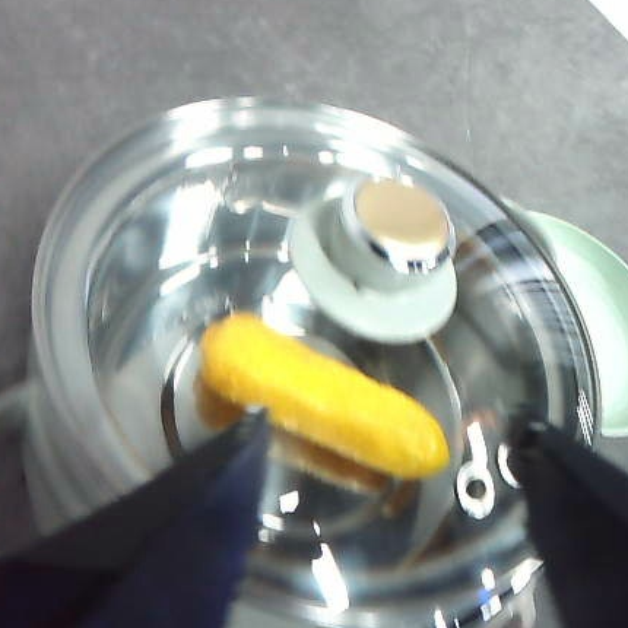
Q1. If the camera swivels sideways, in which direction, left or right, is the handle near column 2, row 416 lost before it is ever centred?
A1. right

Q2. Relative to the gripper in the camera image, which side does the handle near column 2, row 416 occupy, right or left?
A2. left

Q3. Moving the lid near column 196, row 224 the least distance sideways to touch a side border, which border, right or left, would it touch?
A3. left

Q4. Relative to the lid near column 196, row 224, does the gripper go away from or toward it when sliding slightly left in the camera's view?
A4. toward

